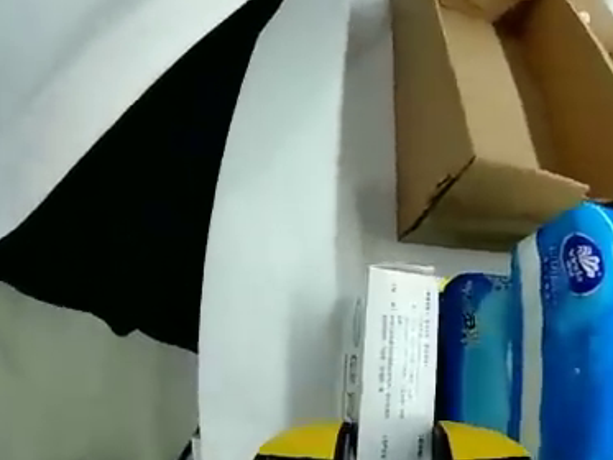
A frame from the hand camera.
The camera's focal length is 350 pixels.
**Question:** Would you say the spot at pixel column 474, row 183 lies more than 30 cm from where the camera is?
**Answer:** no

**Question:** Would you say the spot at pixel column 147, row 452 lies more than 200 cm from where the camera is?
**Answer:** no

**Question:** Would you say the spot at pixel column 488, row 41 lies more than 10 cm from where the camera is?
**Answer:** yes

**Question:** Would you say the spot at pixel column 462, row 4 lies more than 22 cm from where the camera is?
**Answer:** yes

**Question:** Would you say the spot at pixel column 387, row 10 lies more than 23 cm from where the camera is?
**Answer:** yes

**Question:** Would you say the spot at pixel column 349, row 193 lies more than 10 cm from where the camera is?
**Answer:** yes

